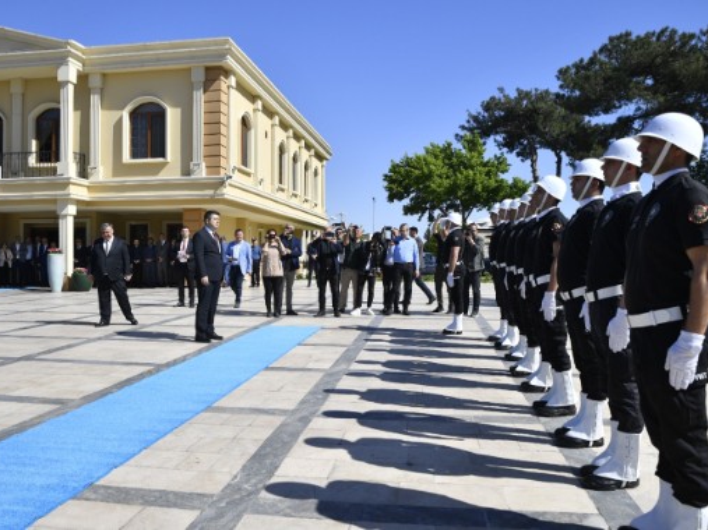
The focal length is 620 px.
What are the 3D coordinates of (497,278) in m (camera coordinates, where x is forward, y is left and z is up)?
(9.37, -2.17, -0.20)

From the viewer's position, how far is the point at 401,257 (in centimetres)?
1422

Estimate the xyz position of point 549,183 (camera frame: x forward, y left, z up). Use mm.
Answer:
(6134, -1925, 805)

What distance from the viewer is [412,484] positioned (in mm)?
3969

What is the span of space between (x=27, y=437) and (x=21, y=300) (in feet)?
49.1

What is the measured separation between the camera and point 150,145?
2245cm

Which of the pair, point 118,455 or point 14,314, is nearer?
point 118,455

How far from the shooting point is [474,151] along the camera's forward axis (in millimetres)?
44843

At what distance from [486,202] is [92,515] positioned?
44000 mm

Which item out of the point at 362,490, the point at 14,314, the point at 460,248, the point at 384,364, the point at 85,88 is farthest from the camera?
the point at 85,88

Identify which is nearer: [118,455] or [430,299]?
[118,455]

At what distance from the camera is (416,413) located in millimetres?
5716

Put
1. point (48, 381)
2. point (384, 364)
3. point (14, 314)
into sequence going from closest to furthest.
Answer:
point (48, 381) < point (384, 364) < point (14, 314)

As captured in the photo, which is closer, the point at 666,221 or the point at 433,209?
the point at 666,221

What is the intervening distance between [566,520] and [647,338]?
1.12 meters

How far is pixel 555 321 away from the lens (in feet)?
18.3

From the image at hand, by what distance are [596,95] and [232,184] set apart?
20.8 m

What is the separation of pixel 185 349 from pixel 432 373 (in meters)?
3.81

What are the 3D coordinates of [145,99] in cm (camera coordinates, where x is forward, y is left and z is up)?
(2212, 749, 596)

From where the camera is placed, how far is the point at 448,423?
543cm

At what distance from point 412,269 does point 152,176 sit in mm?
12034

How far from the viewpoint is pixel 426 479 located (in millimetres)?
4069

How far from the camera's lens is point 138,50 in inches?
859
